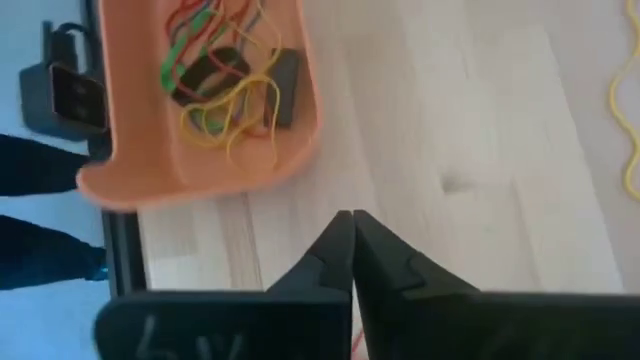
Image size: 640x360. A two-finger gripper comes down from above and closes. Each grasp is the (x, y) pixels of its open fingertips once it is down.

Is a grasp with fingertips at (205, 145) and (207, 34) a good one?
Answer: Yes

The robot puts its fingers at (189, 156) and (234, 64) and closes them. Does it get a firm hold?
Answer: No

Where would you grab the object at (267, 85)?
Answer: [[208, 135], [235, 44]]

